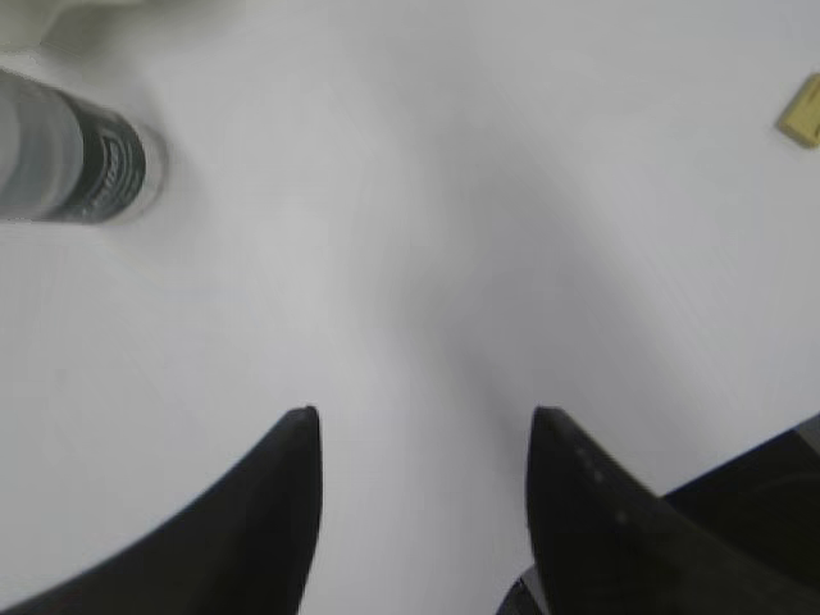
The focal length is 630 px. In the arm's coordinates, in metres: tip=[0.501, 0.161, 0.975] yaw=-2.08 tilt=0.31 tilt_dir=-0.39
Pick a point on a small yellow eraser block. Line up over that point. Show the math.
Small yellow eraser block: pixel (798, 122)
Where the gripper would land: (431, 331)
Offset right in the image ≈ 0.173 m
Offset up in the image ≈ 0.104 m
Image right, in the arm's axes = (cos(yaw), sin(yaw)) = (cos(-2.08), sin(-2.08)) = (-0.487, -0.873)
Image up, in the arm's axes = (-sin(yaw), cos(yaw)) = (0.873, -0.487)
Move = offset right × image right + offset up × image up = 0.173 × (-0.487, -0.873) + 0.104 × (0.873, -0.487) = (0.007, -0.202) m
Target = tip + move = (0.501, 0.161) + (0.007, -0.202) = (0.508, -0.041) m
Length of the move = √(0.007² + (-0.202)²) = 0.202 m
Lined up already (within 0.02 m)? 0.202 ≥ 0.02, so no
